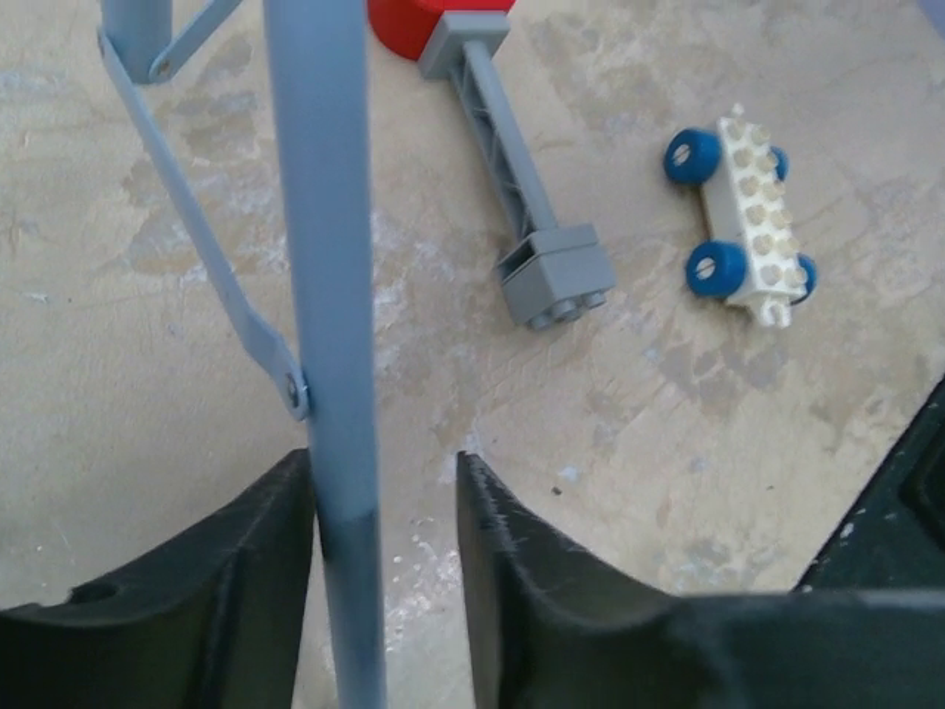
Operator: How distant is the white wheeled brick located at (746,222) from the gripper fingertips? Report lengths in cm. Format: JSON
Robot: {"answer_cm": 24.7}
